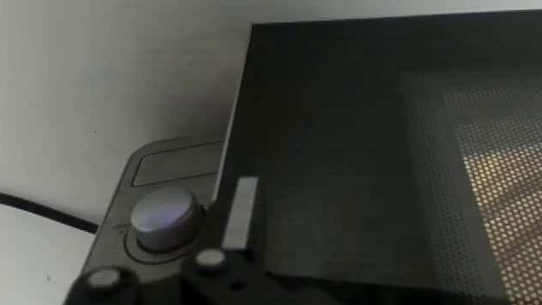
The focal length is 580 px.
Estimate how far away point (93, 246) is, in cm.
26.9
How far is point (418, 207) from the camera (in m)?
0.186
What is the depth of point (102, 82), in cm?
32.5
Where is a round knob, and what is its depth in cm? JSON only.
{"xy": [167, 218], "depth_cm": 25.8}
